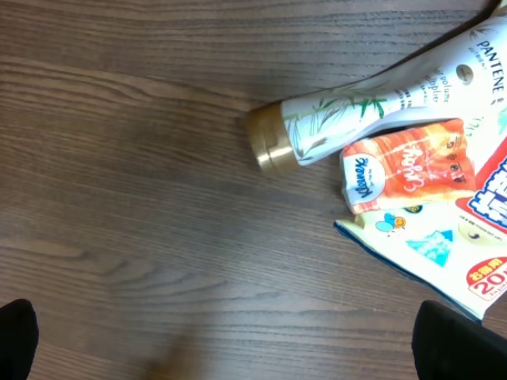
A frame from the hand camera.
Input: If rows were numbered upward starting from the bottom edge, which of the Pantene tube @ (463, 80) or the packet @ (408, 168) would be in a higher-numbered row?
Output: the Pantene tube
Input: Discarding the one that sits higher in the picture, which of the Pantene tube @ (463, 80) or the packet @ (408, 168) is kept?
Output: the packet
